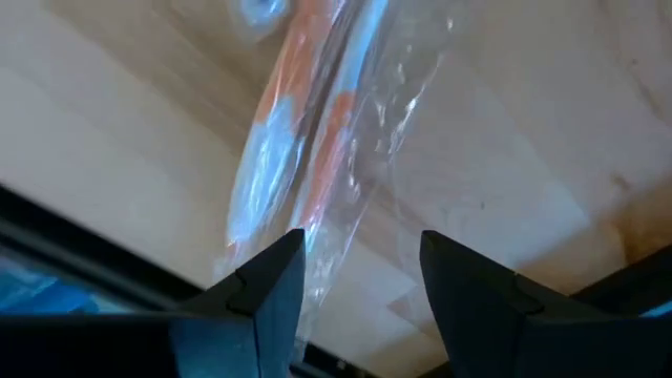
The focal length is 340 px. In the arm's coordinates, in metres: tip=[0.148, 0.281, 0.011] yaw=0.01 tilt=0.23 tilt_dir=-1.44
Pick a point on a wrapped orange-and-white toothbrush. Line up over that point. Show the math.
Wrapped orange-and-white toothbrush: at (277, 134)
Where the gripper would land: (361, 209)
Error right in the image: about -0.027 m
Error up in the image: about 0.031 m
Image right, in the arm's axes = (cos(yaw), sin(yaw)) = (cos(0.01), sin(0.01)) = (1.000, 0.010)
Image up, in the arm's axes = (-sin(yaw), cos(yaw)) = (-0.010, 1.000)
Move = error right * image right + error up * image up = -0.027 * (1.000, 0.010) + 0.031 * (-0.010, 1.000) = (-0.027, 0.031) m
Target = tip + move = (0.148, 0.281) + (-0.027, 0.031) = (0.121, 0.312) m
Length of the move = sqrt((-0.027)^2 + 0.031^2) = 0.041 m
Already lined up (within 0.02 m)? 0.041 >= 0.02, so no
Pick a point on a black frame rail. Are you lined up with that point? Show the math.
Black frame rail: at (85, 252)
Where the gripper would land: (361, 209)
Error right in the image: about -0.108 m
Error up in the image: about -0.021 m
Image right, in the arm's axes = (cos(yaw), sin(yaw)) = (cos(0.01), sin(0.01)) = (1.000, 0.010)
Image up, in the arm's axes = (-sin(yaw), cos(yaw)) = (-0.010, 1.000)
Move = error right * image right + error up * image up = -0.108 * (1.000, 0.010) + (-0.021) * (-0.010, 1.000) = (-0.108, -0.022) m
Target = tip + move = (0.148, 0.281) + (-0.108, -0.022) = (0.040, 0.259) m
Length of the move = sqrt((-0.108)^2 + (-0.022)^2) = 0.110 m
Lined up (within 0.02 m)? 0.110 >= 0.02, so no
